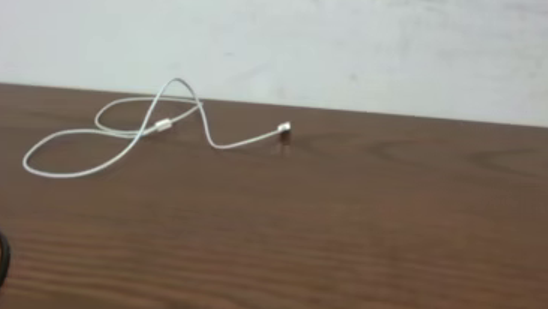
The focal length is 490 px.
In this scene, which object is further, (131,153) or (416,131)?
(416,131)

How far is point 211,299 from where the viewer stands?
32.8 cm

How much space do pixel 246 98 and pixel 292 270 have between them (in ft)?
1.03

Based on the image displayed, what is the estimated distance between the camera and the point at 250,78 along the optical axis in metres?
0.61

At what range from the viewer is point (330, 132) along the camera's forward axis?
21.82 inches

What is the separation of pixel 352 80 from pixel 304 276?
0.31 metres

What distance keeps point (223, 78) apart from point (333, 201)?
0.821 feet

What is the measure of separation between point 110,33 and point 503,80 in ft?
1.55

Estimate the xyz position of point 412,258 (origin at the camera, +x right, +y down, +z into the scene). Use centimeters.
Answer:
(10.8, 8.1, 36.5)

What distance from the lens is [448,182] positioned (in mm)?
467

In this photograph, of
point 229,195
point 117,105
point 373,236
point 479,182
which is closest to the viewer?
point 373,236

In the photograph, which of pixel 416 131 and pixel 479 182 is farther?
pixel 416 131

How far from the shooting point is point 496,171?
0.49 m

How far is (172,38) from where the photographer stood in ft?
1.96

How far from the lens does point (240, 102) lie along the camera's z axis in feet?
2.05

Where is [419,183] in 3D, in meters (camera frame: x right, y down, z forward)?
(0.143, 0.029, 0.463)

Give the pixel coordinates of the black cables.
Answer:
[6, 257]

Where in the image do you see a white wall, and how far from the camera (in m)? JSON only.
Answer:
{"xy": [439, 8], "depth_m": 0.539}

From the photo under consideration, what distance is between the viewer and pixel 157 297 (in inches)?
12.91
